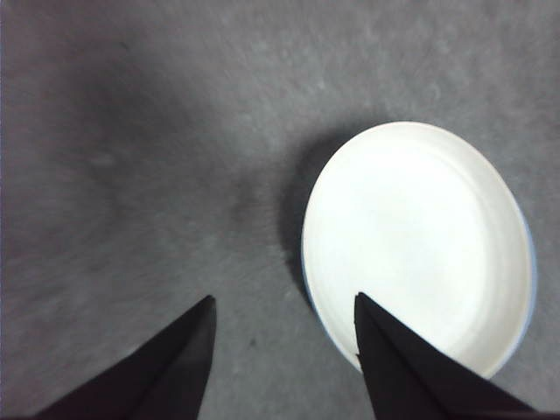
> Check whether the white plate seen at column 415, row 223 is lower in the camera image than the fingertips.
No.
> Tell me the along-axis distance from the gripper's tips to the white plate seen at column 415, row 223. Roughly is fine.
201mm.
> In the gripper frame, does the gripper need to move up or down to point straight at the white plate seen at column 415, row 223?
Down.
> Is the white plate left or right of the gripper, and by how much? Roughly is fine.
Right by 106mm.
